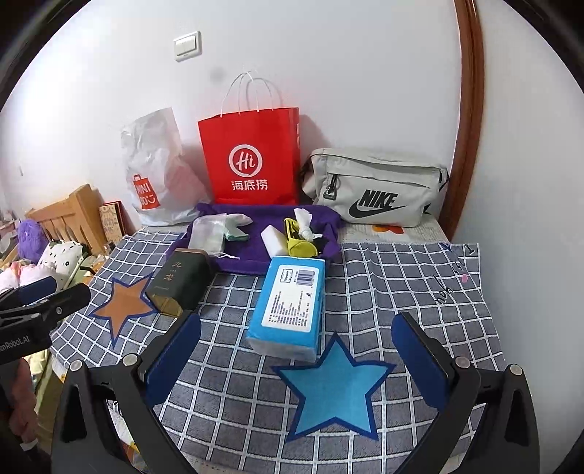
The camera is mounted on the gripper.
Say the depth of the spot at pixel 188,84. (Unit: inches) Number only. 18.4
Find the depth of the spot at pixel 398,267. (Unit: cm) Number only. 42.8
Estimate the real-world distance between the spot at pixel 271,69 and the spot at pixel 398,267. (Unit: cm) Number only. 57.9
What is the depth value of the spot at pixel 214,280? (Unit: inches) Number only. 16.4
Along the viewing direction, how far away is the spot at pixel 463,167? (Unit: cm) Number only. 50.6
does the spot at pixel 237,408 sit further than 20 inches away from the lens no
